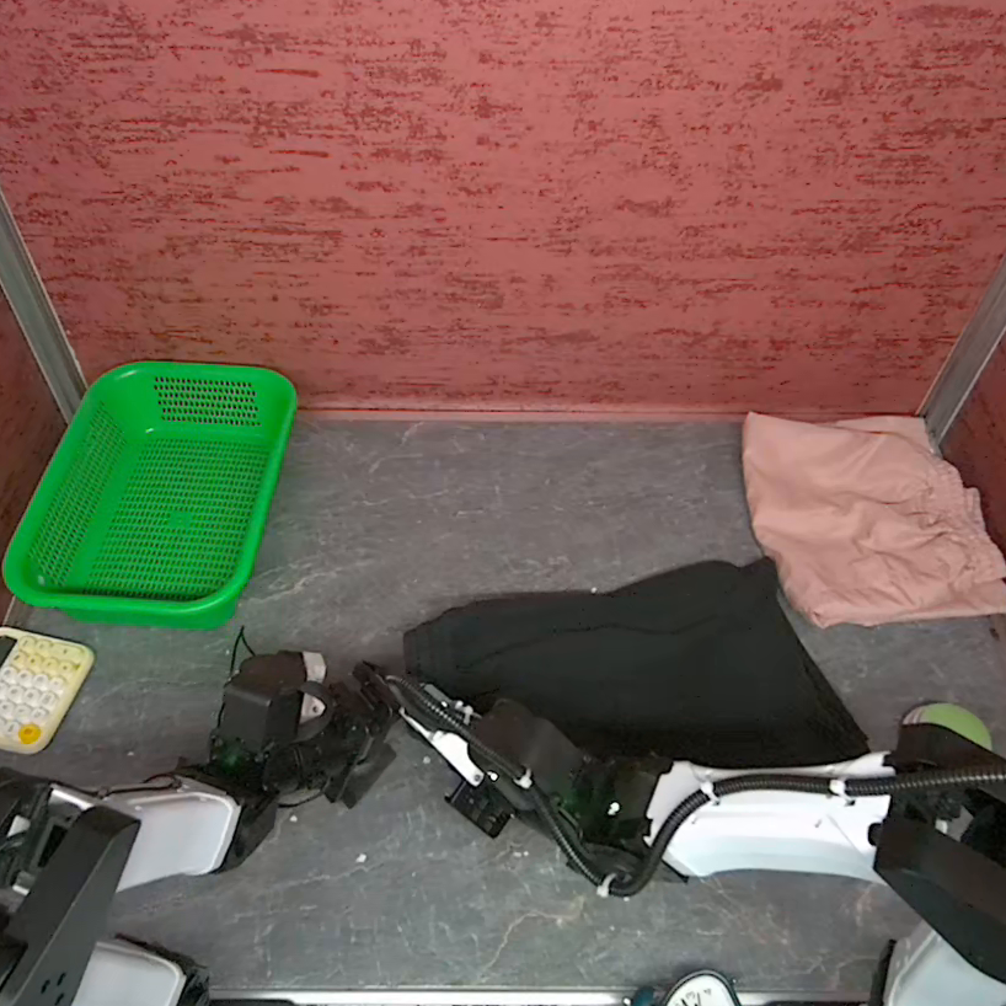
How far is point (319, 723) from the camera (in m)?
0.81
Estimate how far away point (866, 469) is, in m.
1.13
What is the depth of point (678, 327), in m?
1.15
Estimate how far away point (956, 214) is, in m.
1.03
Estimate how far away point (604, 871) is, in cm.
63.3
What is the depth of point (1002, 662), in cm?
103.8
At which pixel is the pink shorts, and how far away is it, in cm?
(856, 518), 108.7 cm
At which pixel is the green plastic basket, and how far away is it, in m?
(156, 499), 1.136 m
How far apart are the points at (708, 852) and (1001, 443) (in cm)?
80.6
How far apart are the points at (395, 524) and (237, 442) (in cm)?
25.6
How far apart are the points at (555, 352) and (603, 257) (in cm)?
15.7
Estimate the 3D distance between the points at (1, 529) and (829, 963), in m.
1.00
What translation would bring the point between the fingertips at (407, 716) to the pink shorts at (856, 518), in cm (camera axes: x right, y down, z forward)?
53.5, -19.8, 18.2
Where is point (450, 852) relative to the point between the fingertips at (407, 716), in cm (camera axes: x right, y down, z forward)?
4.5, 12.2, -4.3
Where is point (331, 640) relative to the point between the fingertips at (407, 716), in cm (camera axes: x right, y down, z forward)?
-9.4, -6.1, 10.8
